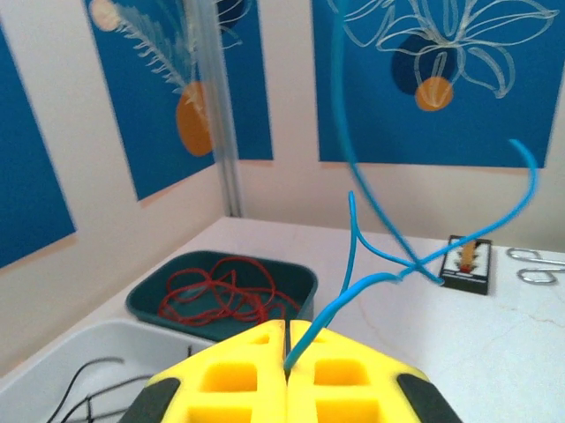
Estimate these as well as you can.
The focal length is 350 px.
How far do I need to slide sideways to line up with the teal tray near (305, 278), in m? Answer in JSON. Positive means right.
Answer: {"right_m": 0.028}
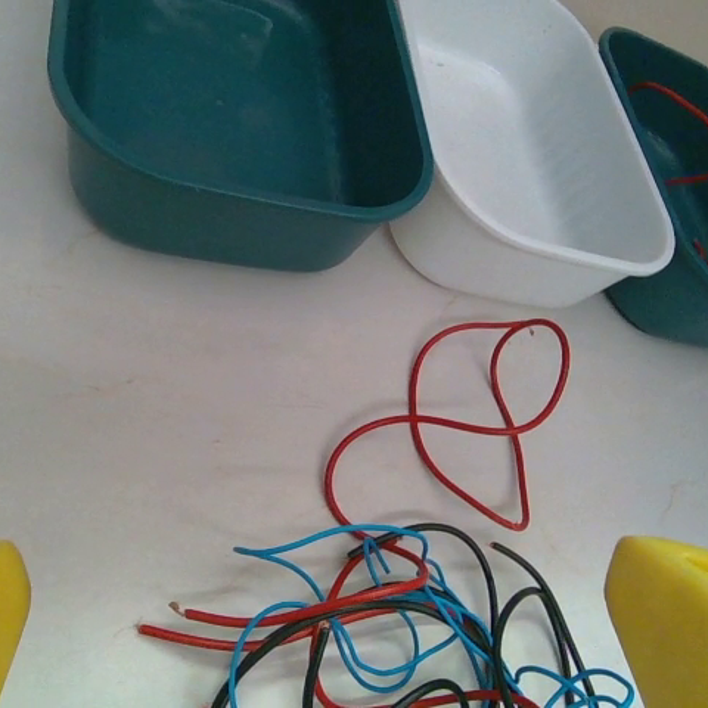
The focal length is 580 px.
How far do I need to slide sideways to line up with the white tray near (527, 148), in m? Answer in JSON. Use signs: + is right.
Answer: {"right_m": 0.157}
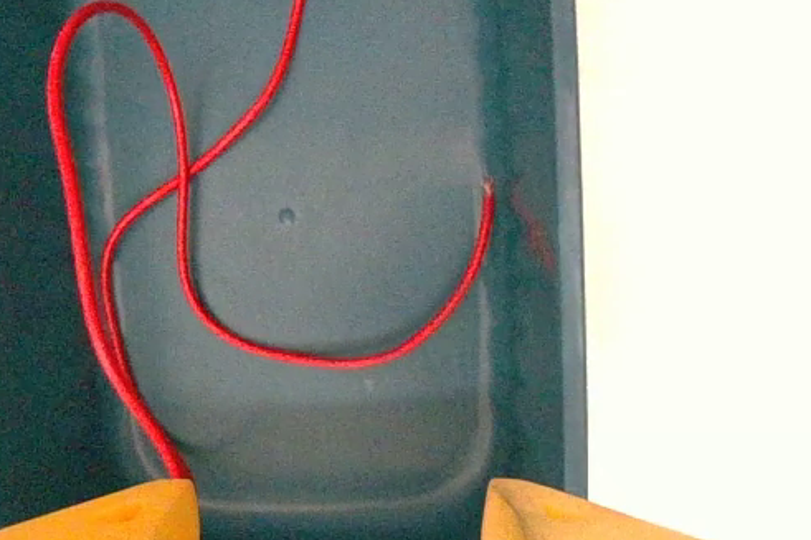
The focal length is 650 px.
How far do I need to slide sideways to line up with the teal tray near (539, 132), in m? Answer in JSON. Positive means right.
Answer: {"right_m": 0.049}
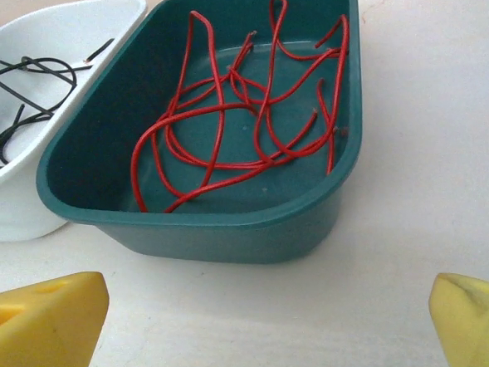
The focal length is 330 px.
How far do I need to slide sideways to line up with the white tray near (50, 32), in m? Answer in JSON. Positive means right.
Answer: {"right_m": -0.228}
